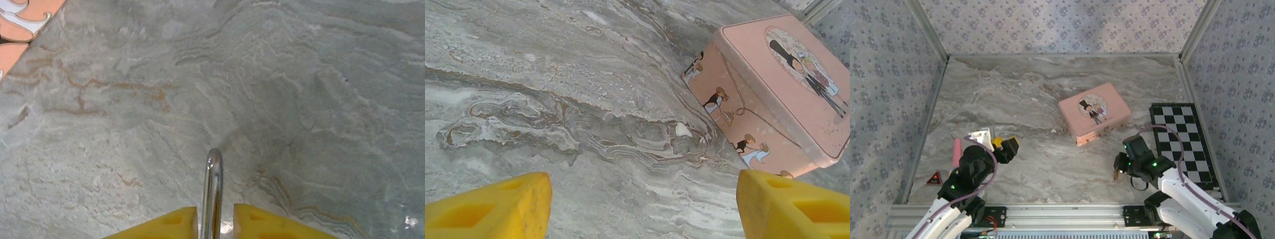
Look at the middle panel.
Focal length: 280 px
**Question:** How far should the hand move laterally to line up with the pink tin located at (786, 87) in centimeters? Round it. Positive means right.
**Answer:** +16

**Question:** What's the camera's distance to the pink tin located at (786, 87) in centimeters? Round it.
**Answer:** 30

